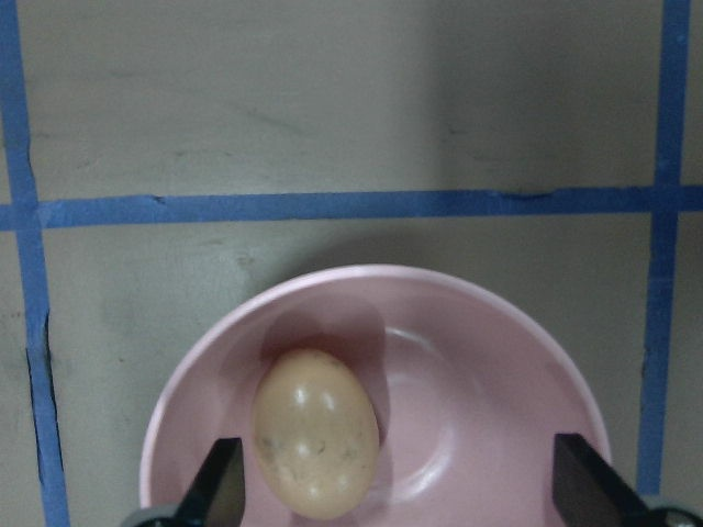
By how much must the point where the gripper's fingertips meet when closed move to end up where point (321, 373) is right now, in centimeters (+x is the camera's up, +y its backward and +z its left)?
(2.2, -0.6, 2.3)

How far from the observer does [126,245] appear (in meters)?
0.19

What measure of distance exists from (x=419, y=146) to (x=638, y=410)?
0.440 ft

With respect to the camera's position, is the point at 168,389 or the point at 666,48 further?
the point at 666,48

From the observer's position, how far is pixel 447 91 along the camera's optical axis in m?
0.18

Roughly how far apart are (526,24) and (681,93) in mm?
62

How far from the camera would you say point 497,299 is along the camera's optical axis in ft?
0.45

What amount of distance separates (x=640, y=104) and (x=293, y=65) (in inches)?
4.97

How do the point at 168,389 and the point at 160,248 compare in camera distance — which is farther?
the point at 160,248

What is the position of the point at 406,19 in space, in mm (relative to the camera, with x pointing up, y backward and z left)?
(86, -180, -18)

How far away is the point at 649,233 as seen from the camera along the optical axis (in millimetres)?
190

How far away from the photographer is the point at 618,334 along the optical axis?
19.5 cm

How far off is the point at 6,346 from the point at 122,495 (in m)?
0.07

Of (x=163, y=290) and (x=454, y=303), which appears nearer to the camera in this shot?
(x=454, y=303)

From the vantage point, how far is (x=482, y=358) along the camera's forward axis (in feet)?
0.57

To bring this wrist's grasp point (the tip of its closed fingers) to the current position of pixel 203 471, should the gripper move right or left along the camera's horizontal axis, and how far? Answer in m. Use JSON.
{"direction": "left", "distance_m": 0.049}

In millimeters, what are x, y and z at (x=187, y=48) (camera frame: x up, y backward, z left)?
(77, -182, 61)

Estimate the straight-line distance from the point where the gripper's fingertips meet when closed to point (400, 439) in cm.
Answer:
3.3

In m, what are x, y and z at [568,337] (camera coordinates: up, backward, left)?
(-0.029, -0.195, -0.082)

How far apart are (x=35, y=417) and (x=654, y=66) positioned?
10.60 inches

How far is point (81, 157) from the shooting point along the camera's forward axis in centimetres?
18.7

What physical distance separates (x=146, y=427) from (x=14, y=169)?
4.33 inches

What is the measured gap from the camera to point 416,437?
19.2 centimetres

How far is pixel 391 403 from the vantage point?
0.19 m

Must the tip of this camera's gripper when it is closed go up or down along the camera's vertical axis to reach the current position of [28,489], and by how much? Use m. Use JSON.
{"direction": "down", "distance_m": 0.033}
